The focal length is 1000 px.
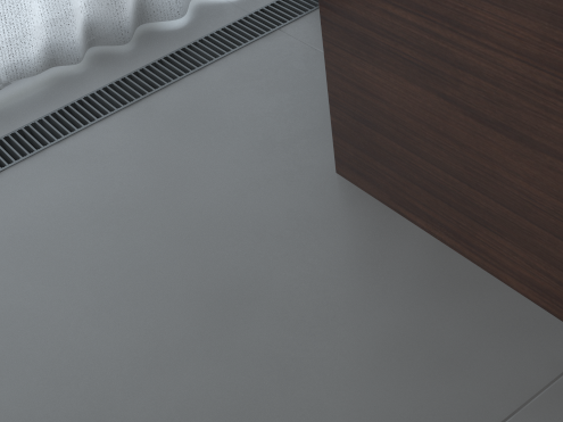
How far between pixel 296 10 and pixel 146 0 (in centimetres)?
36

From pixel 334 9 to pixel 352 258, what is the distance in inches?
16.5

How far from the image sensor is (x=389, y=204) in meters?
1.80

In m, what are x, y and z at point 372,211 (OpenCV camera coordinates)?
(0.16, 0.00, 1.80)

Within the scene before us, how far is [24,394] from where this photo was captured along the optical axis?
5.14 feet

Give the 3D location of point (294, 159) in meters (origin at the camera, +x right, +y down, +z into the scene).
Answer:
(0.02, -0.10, 1.94)

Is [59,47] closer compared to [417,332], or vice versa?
[417,332]

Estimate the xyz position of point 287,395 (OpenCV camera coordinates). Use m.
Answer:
(0.01, 0.27, 1.52)

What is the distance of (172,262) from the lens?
1.76 meters

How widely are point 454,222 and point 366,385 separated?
0.32m

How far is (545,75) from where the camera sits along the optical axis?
1.33 m

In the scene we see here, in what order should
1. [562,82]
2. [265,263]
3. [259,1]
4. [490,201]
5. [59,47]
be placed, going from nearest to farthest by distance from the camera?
[562,82], [490,201], [265,263], [59,47], [259,1]

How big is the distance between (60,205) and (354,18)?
0.69 m

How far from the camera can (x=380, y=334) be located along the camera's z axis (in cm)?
159

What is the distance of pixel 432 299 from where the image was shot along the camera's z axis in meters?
1.63

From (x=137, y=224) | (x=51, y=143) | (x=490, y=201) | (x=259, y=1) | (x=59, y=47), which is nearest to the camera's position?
(x=490, y=201)

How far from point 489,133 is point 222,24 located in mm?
1043

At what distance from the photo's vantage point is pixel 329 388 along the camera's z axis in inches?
59.8

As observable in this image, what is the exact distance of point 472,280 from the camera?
5.43 feet

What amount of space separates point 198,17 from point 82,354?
1.06 m

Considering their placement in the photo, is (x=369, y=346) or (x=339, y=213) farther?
(x=339, y=213)

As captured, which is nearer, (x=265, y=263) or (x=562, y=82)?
(x=562, y=82)

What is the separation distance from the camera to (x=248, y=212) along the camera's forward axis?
1.84 meters
